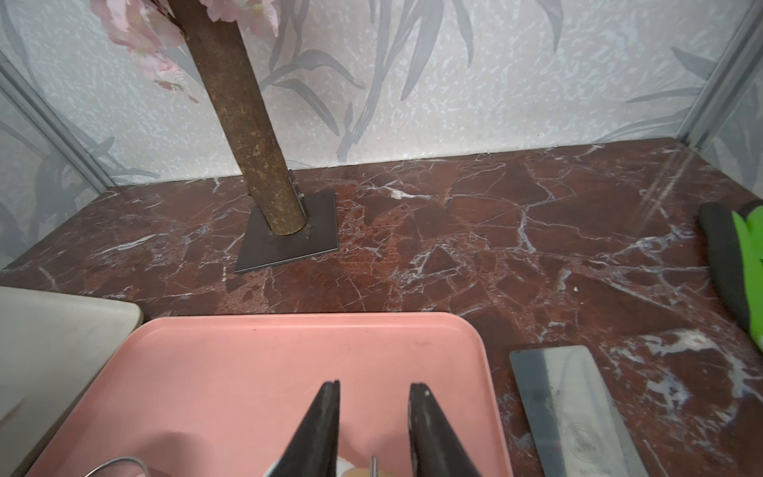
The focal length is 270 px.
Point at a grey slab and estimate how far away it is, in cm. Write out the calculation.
Location: (569, 412)
Opposite edges: (531, 429), (614, 403)
Apparent size = √((614 − 531)² + (429 − 403)²) = 87 px
Physical size ≈ 6.5 cm
Depth = focal length × physical size ÷ apparent size = 270 × 6.5 ÷ 87 = 20.2 cm
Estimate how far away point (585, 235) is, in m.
0.321
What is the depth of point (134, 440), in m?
0.235
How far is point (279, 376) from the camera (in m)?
0.255
